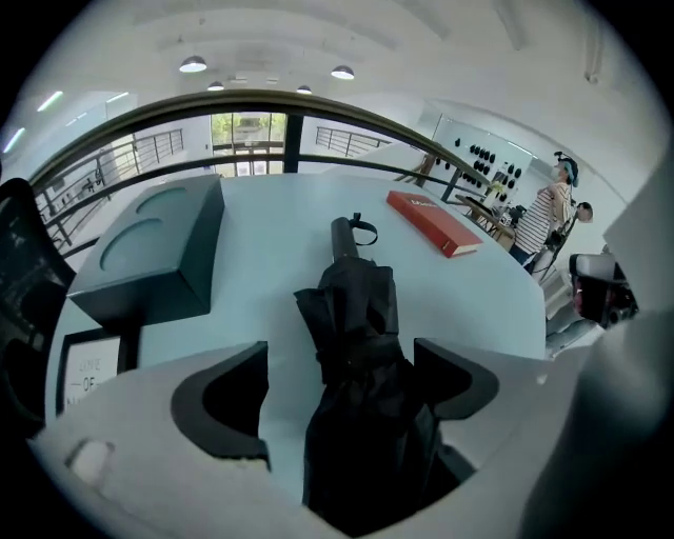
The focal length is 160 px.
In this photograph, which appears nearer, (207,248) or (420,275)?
(207,248)

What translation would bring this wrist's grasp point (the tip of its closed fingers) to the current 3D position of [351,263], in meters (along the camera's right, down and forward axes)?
(0.002, -0.055, 0.024)

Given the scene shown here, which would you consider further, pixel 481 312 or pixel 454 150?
pixel 454 150

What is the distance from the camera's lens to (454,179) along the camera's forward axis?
3.801 ft

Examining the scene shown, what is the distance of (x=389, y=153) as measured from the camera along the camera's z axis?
219.8cm

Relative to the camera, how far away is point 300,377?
0.381ft

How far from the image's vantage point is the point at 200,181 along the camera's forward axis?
0.19 meters

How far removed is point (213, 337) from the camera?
0.12 meters

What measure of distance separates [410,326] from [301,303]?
0.13 meters

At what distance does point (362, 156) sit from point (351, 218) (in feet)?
7.49

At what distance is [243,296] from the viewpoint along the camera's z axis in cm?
15.7

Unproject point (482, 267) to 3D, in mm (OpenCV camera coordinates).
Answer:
(357, 5, 317)

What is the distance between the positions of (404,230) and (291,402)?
14.22 inches

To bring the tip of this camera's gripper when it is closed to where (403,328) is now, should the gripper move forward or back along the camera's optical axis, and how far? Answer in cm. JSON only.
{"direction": "forward", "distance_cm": 5.9}

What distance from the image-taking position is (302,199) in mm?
348

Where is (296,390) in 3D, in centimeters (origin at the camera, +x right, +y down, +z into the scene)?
(-3.5, 10.2, 10.8)

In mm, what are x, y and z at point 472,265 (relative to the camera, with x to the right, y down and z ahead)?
(311, 0, 309)

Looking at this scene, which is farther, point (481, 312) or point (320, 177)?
point (320, 177)

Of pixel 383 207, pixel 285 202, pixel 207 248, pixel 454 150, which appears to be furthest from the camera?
pixel 454 150

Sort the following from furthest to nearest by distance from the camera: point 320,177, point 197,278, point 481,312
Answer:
point 320,177 → point 481,312 → point 197,278

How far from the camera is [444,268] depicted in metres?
0.27

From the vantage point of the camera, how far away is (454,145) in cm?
329.3

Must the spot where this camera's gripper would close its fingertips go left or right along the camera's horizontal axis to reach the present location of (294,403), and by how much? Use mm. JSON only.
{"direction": "left", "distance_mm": 44}

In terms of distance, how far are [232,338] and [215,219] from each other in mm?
181

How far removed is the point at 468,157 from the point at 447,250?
5.30 meters

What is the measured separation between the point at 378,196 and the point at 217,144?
6.96 meters

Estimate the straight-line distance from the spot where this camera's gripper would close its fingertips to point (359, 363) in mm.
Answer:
27
